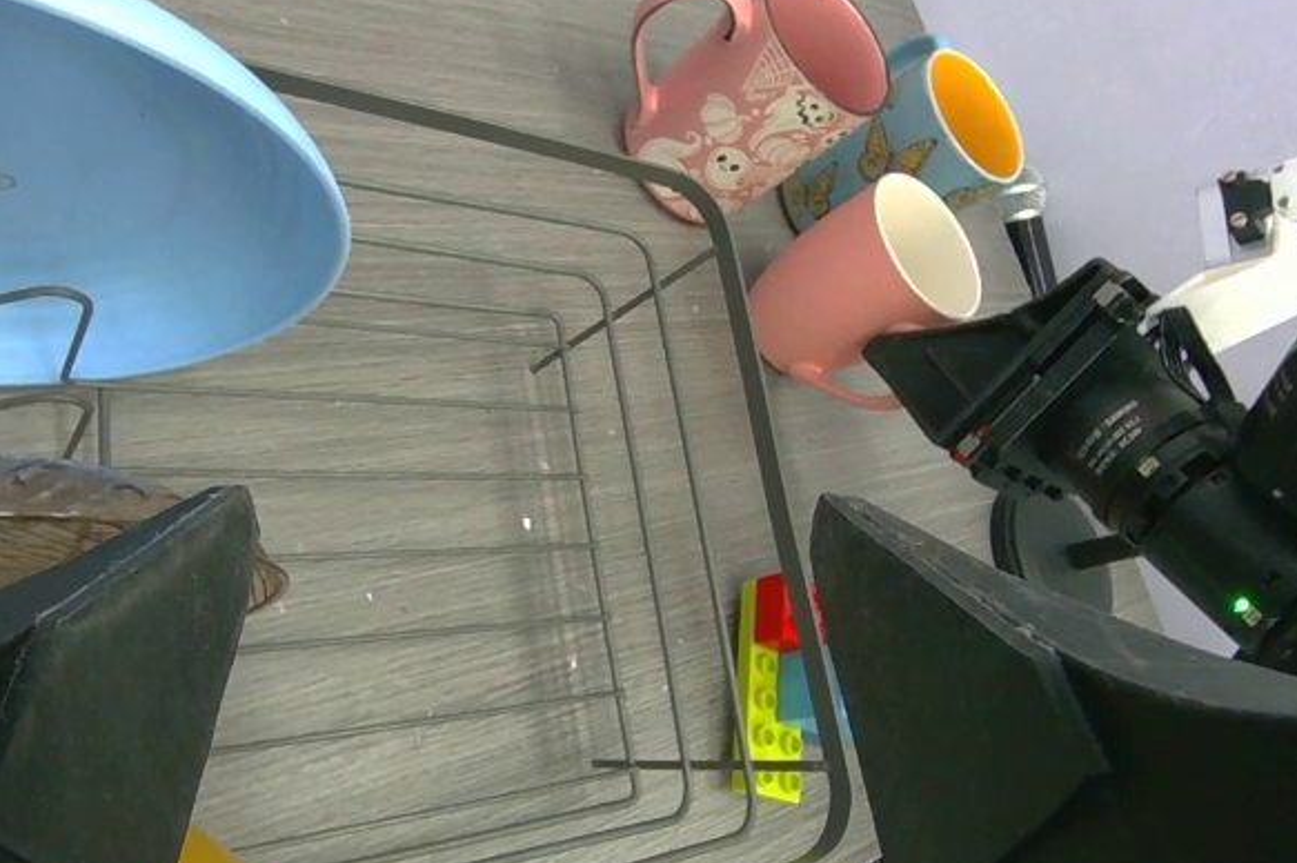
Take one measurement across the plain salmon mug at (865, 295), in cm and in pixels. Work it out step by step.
Real size ≈ 11.9 cm
Edge pixels: (798, 379), (943, 201)
Size in the image = sqrt((943 - 798)^2 + (379 - 201)^2) = 230 px
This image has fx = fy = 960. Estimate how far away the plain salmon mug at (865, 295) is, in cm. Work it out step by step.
Depth = focal length * real size / size in the image = 960 * 11.9 / 230 = 49.7 cm
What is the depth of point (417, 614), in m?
0.373
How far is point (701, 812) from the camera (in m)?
0.415
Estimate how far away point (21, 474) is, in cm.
18.6
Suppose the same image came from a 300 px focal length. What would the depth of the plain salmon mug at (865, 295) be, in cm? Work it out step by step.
Depth = focal length * real size / size in the image = 300 * 11.9 / 230 = 15.5 cm
